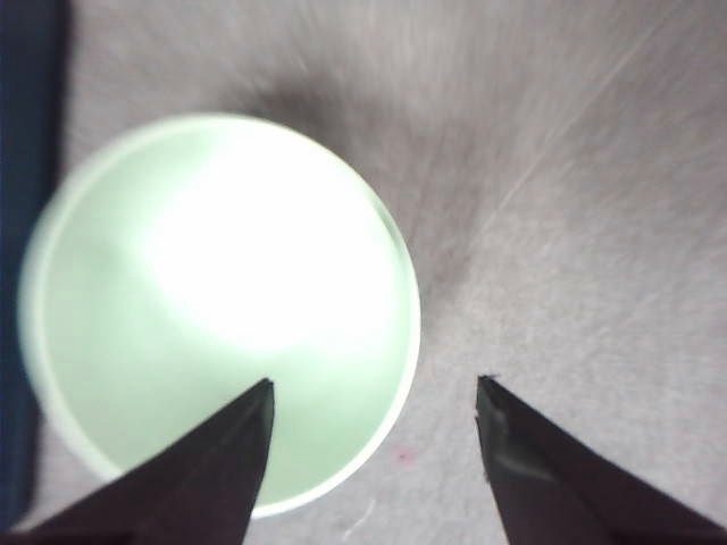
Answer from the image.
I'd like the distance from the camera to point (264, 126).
17.0 centimeters
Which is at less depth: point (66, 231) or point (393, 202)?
point (66, 231)
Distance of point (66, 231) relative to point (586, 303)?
20.1 centimeters
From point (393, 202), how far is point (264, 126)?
6.7 centimeters
